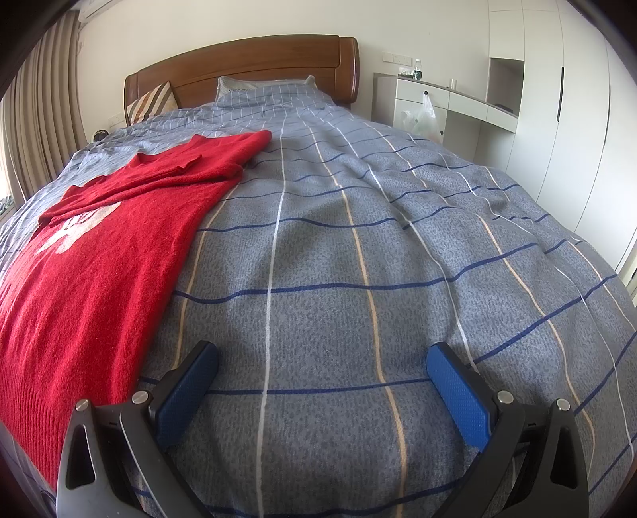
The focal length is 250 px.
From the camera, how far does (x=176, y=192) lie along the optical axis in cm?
17.6

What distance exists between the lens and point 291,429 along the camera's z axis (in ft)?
0.20

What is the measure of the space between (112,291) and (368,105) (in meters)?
1.98

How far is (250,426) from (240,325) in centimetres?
4.1

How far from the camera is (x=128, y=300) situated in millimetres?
92

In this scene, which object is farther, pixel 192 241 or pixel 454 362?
pixel 192 241

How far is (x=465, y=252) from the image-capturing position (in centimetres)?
12.4

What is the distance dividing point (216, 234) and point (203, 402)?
0.315 ft

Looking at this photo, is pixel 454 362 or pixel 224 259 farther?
pixel 224 259

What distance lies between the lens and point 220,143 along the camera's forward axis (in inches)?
11.66

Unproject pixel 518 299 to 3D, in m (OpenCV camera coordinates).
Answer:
(0.099, 0.012, 0.093)

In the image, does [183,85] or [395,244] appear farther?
[183,85]

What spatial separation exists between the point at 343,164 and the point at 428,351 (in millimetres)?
211

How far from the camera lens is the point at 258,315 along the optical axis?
0.311ft

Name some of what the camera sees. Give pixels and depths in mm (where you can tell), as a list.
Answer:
- white desk [450, 104]: 1146 mm
- bedcover [397, 246]: 130 mm
- white wardrobe [573, 119]
- headboard [246, 60]
- pillow [233, 86]: 1095 mm
- red sweater [91, 270]

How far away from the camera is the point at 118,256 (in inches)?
4.34

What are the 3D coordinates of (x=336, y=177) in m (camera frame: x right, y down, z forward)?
(0.013, -0.087, 0.211)

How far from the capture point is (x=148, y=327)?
8.4 cm
